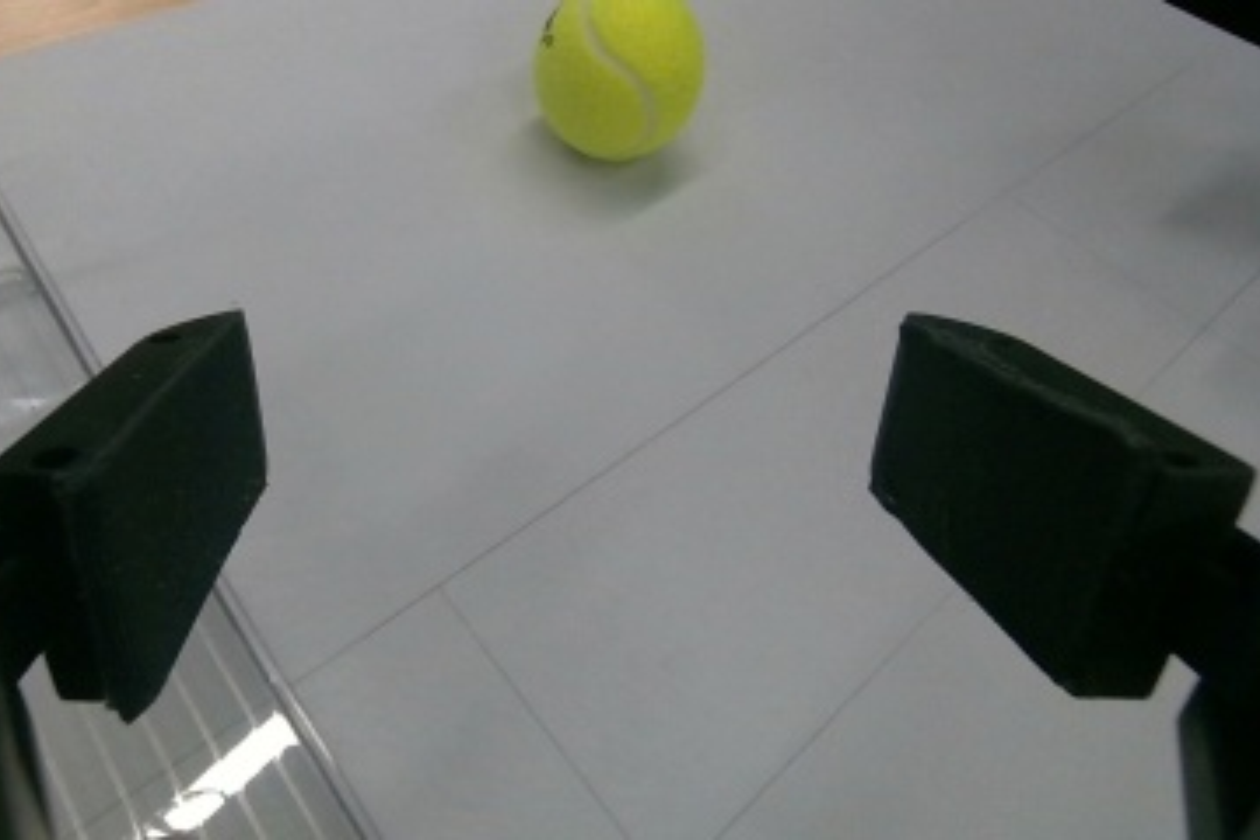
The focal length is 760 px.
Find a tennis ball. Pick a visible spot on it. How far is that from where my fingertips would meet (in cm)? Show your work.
Where the fingertips would meet: at (555, 387), depth ≈ 10.8 cm
Tennis ball: at (621, 57), depth ≈ 26.8 cm
Ahead = object depth − fingertip depth = 26.8 − 10.8 = 16.0 cm
Right of the fingertips ≈ 3.1 cm
Down from the fingertips ≈ -12.4 cm
Distance = √(ahead² + right² + down²) = √(16.0² + 3.1² + (-12.4)²) = 20.5 cm
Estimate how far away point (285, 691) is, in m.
0.190
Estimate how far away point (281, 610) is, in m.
0.201
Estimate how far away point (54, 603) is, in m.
0.069
